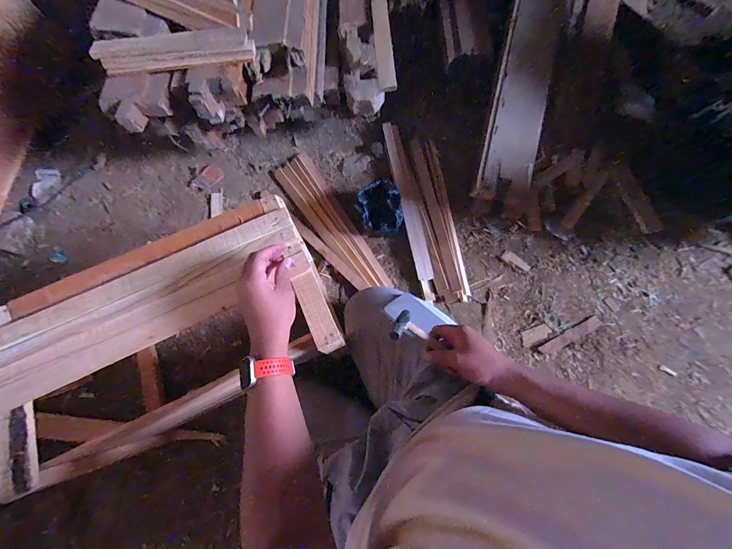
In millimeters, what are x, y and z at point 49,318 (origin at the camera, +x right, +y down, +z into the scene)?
(-504, 70, 495)

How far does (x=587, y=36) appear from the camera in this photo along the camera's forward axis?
1.01 meters

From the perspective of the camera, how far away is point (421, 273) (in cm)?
83.7

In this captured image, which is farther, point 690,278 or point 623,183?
point 623,183

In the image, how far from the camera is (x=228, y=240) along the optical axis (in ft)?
1.77

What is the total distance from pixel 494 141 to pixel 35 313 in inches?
38.69

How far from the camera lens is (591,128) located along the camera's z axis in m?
1.02

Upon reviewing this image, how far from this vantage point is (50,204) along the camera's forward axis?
91.1 centimetres

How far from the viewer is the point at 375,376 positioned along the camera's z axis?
594 millimetres

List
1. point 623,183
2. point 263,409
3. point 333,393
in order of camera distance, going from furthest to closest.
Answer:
1. point 623,183
2. point 333,393
3. point 263,409

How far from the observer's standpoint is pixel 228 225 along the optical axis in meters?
0.56

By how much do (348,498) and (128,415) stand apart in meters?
0.62

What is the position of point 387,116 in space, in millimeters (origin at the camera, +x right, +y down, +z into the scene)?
(69, -496, 977)

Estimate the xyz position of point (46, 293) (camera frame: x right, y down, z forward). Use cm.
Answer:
(-51.9, 3.2, 50.5)

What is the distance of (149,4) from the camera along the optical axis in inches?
23.85

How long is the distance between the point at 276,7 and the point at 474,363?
33.32 inches

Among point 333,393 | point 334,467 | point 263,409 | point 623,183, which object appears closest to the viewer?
point 263,409

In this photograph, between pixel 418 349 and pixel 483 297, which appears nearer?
pixel 418 349

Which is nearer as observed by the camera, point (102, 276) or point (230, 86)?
point (102, 276)

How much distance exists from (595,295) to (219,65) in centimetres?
103.5

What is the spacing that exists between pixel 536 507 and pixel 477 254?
702 millimetres

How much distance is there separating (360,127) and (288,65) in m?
0.37

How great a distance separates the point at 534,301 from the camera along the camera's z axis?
2.713 ft
